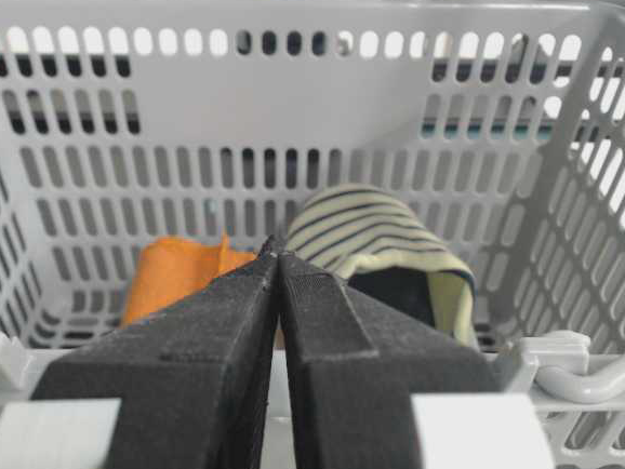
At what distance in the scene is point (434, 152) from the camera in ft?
1.629

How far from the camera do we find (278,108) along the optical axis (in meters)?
0.462

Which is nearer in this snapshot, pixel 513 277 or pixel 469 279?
pixel 469 279

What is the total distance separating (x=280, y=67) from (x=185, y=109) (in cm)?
7.1

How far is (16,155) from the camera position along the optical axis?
1.583ft

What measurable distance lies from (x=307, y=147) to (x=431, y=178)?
9.7 cm

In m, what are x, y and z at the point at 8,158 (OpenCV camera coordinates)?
(-0.213, -0.053, 0.475)

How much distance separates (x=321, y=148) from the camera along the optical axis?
487 millimetres

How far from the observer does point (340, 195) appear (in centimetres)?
48.8

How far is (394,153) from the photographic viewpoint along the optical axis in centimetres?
49.3

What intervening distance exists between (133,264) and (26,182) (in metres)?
0.107

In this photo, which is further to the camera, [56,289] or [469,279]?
[56,289]

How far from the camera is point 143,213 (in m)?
0.527

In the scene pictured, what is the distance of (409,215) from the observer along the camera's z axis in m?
0.467

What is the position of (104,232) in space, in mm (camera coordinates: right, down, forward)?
(-164, -1, 536)

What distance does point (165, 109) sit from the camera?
45.8 cm

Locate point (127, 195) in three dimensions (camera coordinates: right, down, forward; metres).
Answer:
(-0.140, -0.030, 0.516)

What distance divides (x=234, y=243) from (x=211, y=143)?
9.6 centimetres

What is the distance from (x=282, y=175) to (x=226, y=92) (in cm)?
8.0

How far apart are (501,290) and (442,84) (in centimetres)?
19.3
